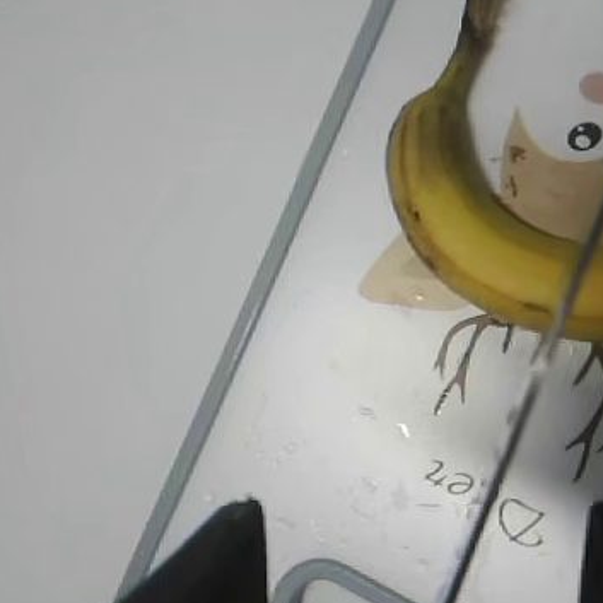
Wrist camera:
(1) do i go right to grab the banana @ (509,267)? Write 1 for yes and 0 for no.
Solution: 1
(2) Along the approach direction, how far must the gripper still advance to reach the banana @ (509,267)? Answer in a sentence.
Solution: For the fingertips to be even with the banana @ (509,267), the arm must advance 6.0 inches.
